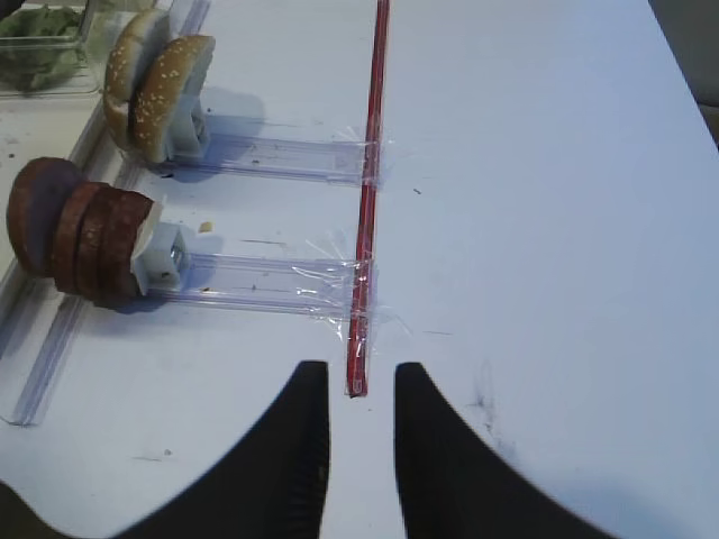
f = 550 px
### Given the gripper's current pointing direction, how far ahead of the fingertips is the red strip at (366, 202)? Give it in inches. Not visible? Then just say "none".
11.0 in

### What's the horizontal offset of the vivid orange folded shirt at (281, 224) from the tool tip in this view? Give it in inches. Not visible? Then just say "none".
none

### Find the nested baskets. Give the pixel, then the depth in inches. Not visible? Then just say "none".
none

